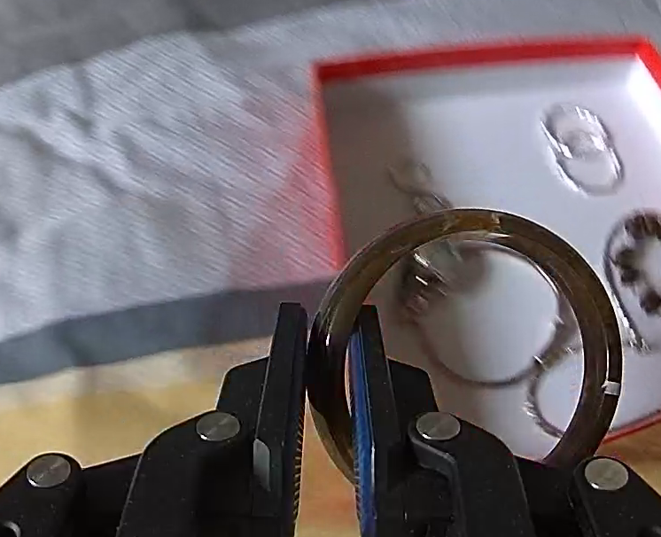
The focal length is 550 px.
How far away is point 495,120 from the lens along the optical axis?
0.928 feet

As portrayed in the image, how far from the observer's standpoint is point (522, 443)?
0.675 ft

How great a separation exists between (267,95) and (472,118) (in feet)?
0.377

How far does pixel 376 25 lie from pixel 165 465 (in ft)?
1.019

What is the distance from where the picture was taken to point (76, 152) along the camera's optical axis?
0.272m

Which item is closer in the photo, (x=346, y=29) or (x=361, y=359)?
(x=361, y=359)

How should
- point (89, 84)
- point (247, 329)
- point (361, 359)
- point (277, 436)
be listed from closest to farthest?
point (277, 436)
point (361, 359)
point (247, 329)
point (89, 84)

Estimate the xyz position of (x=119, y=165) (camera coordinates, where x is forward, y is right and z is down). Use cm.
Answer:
(26.8, -11.1, -5.1)

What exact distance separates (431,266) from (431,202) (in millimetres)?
36

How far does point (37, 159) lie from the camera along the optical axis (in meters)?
0.270

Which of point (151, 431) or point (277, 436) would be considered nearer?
point (277, 436)

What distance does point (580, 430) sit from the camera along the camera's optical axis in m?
0.115

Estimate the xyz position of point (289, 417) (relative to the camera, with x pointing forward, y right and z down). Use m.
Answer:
(0.085, -0.006, 0.024)

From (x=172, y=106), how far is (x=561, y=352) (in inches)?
9.33

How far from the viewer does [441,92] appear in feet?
0.936

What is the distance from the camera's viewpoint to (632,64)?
0.914ft

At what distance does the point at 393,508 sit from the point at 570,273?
2.96 inches

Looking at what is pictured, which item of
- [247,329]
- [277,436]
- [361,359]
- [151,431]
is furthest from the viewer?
[247,329]

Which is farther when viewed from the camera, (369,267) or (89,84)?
(89,84)

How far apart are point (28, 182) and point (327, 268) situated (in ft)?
0.555

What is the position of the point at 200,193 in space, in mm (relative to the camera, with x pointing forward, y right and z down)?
(259, -63, -35)

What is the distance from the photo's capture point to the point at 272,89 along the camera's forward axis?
0.961 ft

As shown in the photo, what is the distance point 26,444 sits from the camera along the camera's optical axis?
19.6cm
